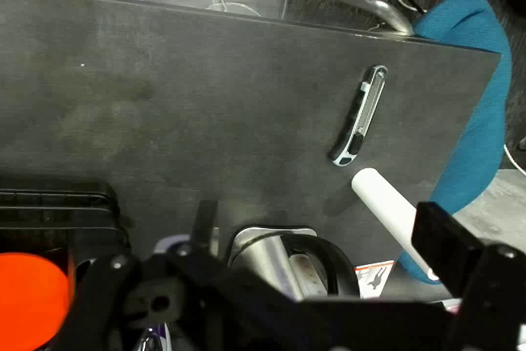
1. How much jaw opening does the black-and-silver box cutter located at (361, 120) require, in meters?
0.037
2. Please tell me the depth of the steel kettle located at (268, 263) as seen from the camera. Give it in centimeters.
58.5
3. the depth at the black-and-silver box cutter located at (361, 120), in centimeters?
54.4
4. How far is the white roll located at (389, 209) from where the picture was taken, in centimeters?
55.9
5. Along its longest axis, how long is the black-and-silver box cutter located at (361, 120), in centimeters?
16.2
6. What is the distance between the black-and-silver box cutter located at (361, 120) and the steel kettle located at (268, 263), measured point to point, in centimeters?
27.1
